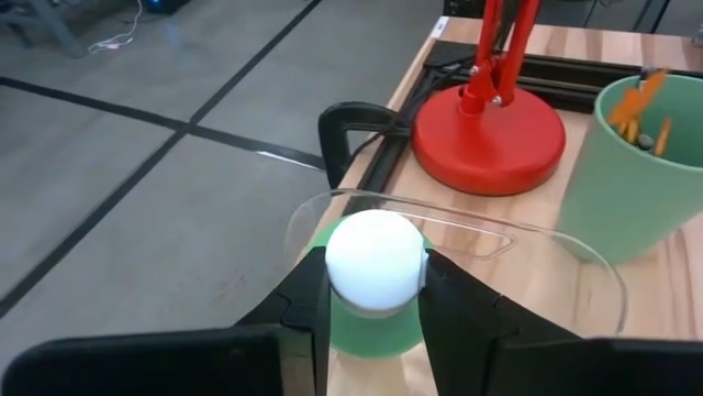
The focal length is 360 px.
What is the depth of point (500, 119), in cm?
35.4
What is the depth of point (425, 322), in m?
0.092
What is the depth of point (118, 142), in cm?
178.4
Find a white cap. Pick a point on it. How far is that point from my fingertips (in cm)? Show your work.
Where the fingertips would meet: pixel (387, 264), depth ≈ 11.0 cm
White cap: pixel (377, 254), depth ≈ 9.3 cm
Forward = object depth − fingertip depth = 9.3 − 11.0 = -1.7 cm
Right of the fingertips ≈ -0.4 cm
Down from the fingertips ≈ -0.5 cm
Total distance = √(forward² + right² + down²) = √((-1.7)² + (-0.4)² + (-0.5)²) = 1.8 cm
